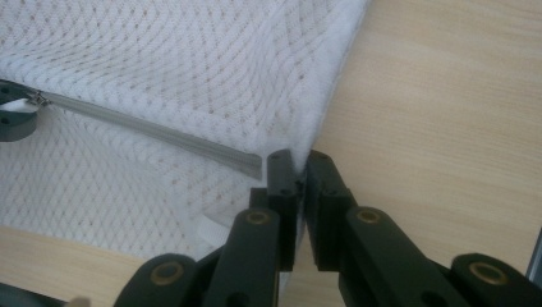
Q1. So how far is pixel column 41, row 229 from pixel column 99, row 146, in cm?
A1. approximately 7.5 centimeters

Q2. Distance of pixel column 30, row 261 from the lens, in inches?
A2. approximately 7.3 inches

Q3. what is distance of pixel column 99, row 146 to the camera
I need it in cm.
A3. approximately 16.1 centimeters

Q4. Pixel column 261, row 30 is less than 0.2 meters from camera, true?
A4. yep

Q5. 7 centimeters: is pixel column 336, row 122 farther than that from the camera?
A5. yep

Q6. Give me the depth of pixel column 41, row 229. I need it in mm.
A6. approximately 179 millimeters

